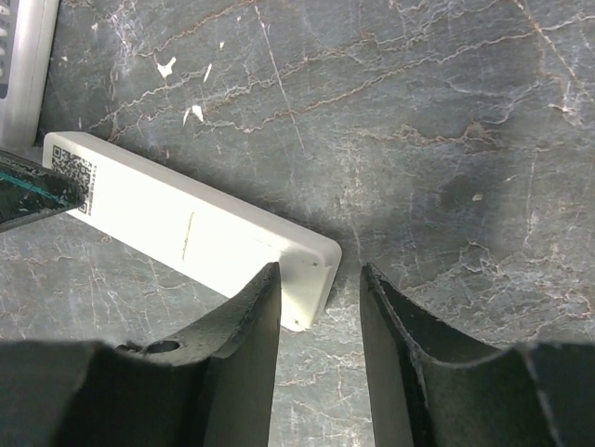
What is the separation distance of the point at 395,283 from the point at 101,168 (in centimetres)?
13.5

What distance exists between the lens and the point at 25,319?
270 millimetres

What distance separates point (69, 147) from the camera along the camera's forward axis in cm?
18.8

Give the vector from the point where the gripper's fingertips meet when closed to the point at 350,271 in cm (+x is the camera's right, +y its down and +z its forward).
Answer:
(1.3, 0.2, 1.5)

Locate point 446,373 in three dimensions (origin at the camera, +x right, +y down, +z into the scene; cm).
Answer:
(1.6, 1.6, 4.3)

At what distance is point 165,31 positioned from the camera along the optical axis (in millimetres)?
180

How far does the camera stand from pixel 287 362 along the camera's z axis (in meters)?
0.19

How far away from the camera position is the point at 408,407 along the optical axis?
0.06 m

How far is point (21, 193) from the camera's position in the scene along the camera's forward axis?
6.72 inches

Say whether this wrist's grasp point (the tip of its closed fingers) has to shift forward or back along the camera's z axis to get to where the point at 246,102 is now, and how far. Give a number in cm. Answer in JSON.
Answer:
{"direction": "forward", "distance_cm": 2.0}

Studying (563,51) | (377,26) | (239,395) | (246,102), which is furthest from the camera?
(246,102)

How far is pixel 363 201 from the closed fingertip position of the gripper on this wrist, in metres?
0.03

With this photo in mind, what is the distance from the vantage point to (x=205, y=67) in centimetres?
17.5

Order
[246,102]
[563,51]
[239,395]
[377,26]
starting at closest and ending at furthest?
[239,395] → [563,51] → [377,26] → [246,102]

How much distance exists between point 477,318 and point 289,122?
0.10 m

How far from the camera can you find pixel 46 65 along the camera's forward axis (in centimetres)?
21.3

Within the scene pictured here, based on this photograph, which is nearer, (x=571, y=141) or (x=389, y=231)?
(x=571, y=141)

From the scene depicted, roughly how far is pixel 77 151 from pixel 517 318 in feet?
0.64

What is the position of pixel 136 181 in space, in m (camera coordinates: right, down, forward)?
(-0.068, -0.018, 0.175)

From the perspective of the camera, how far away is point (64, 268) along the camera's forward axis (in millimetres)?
243

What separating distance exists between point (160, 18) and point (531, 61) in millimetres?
151

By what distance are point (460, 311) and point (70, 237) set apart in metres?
0.21

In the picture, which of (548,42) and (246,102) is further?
(246,102)

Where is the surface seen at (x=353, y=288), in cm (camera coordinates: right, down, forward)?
(2.4, 2.7, 16.5)

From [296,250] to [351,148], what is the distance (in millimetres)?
44

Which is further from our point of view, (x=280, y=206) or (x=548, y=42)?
(x=280, y=206)

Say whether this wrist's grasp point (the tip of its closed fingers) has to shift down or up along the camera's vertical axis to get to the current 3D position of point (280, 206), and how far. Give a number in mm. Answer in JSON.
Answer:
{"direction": "up", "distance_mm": 25}
